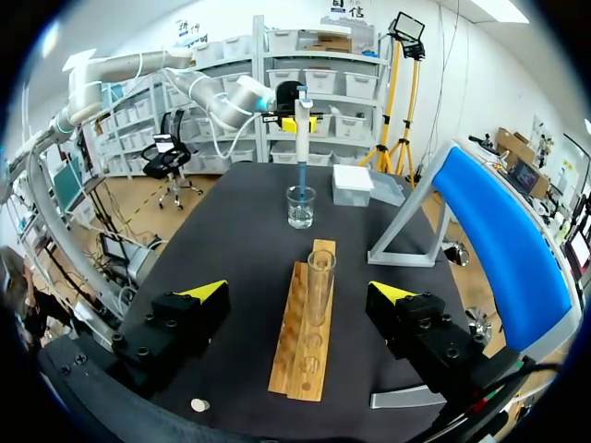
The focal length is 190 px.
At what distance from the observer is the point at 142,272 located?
81.9cm

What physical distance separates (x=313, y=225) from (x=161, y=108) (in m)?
2.54

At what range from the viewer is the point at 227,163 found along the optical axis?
6.710ft

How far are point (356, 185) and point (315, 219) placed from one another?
143 mm

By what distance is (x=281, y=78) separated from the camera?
141.6 cm

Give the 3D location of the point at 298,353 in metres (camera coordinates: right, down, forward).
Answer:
(-0.001, 0.154, 0.177)

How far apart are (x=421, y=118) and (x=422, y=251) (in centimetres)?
221.9

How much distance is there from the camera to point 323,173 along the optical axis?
26.74 inches

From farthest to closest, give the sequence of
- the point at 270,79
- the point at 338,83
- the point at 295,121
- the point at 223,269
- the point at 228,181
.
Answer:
the point at 338,83 > the point at 270,79 > the point at 228,181 > the point at 223,269 > the point at 295,121

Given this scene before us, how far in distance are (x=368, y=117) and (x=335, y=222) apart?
193.7cm

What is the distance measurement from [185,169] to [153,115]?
2.827ft

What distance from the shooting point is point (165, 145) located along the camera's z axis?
1513 mm

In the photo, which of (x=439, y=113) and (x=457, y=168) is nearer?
(x=457, y=168)

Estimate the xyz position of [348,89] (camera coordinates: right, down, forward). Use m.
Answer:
(0.433, -1.113, 1.421)

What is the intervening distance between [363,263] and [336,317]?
5.21 inches

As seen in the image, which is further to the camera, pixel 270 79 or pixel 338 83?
pixel 338 83

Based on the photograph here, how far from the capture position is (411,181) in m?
2.00

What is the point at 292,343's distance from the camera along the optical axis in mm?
244

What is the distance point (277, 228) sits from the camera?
0.46 meters

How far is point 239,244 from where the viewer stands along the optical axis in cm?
41.8

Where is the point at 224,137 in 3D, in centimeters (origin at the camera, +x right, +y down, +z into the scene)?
(-78.0, -80.9, 182.4)

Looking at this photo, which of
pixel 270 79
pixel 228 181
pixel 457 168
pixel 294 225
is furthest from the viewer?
pixel 270 79

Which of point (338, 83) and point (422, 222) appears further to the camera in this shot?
point (338, 83)
